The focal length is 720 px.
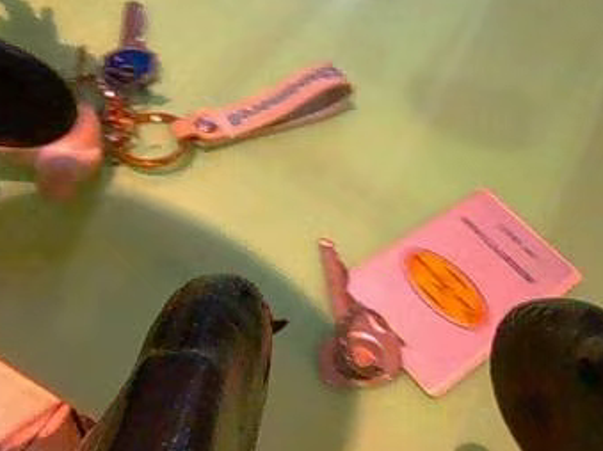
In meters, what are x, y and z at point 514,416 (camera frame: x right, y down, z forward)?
(0.031, 0.028, 0.101)

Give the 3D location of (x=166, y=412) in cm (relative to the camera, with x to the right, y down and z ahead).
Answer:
(-1.3, 1.8, 6.7)

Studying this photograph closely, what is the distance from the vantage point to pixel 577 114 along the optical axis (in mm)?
315

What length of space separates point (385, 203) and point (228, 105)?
0.073 meters

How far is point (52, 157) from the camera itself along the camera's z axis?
0.234m

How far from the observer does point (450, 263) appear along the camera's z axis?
257 mm

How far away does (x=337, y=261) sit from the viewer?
249 mm

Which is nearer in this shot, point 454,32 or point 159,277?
point 159,277

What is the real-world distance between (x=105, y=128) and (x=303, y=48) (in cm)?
9.6

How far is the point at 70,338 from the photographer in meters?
0.222

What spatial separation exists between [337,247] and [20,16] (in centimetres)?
16.1

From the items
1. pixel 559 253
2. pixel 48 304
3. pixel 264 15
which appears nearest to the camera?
pixel 48 304

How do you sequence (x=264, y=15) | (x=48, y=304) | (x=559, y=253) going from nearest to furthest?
(x=48, y=304), (x=559, y=253), (x=264, y=15)

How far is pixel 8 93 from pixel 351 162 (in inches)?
6.01

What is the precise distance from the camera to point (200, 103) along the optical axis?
0.282m

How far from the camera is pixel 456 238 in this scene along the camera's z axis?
0.264 metres

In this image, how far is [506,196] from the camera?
28.2 cm

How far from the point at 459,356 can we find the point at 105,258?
123 mm

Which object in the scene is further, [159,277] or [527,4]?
[527,4]

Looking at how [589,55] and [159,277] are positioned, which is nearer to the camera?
[159,277]

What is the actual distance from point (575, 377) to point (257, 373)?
40mm

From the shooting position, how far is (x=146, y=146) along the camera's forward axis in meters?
0.264

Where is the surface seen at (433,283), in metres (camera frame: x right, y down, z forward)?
(0.047, 0.021, 0.250)
